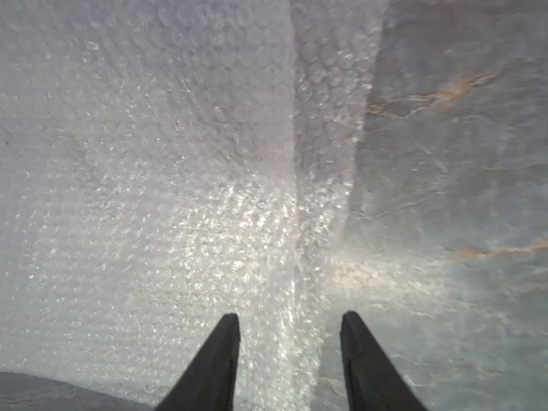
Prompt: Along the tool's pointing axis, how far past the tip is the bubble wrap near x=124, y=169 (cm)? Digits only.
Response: 9.1

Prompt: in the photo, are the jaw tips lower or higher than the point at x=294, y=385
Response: higher

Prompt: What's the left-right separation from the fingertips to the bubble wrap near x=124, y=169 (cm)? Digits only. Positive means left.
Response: 10.7

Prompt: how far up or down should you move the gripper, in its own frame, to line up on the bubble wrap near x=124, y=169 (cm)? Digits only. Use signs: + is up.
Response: 2.4

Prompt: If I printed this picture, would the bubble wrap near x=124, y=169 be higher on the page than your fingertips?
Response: yes

